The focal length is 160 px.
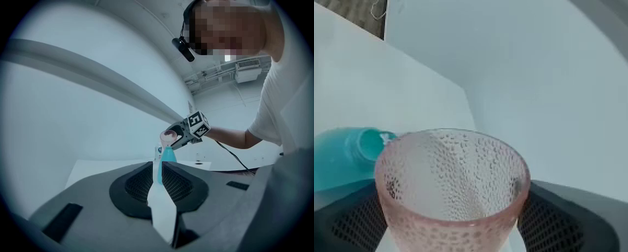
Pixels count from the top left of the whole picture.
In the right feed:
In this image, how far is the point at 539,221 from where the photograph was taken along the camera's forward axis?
7.3cm

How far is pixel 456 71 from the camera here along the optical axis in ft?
2.562

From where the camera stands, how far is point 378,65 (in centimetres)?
31.2

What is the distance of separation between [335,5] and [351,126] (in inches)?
66.52

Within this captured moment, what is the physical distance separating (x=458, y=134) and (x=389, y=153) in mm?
44

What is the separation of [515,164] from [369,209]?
0.263ft

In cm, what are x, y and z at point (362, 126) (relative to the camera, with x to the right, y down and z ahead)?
(-17.6, 0.5, 24.0)

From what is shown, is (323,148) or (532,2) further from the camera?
(532,2)

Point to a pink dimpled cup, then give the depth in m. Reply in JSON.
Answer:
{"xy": [450, 195], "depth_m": 0.115}

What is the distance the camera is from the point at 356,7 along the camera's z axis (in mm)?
1212

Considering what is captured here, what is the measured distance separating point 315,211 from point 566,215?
91mm

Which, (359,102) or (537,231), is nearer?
(537,231)

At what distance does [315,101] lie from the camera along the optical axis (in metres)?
0.179

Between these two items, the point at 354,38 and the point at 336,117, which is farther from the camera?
the point at 354,38

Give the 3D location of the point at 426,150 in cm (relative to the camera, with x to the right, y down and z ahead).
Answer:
(-2.8, 1.6, 10.2)

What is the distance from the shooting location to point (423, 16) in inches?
42.05

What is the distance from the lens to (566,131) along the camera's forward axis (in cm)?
50.2

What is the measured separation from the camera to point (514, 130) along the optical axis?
589 mm
